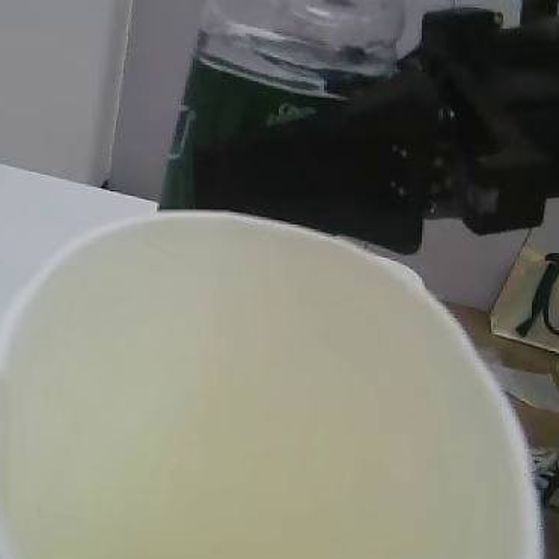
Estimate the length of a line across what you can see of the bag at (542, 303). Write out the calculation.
Actual size ~ 25.7 cm
Opposite edges: (531, 344), (556, 254)
Size in the image = sqrt((556 - 531)**2 + (344 - 254)**2) = 93 px
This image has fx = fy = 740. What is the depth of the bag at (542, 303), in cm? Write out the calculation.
Depth = focal length * actual size / size in the image = 740 * 25.7 / 93 = 204.5 cm
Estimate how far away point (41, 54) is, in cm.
130.8
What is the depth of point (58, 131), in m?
1.538
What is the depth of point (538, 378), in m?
1.929
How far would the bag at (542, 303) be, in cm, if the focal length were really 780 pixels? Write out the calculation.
Depth = focal length * actual size / size in the image = 780 * 25.7 / 93 = 215.5 cm
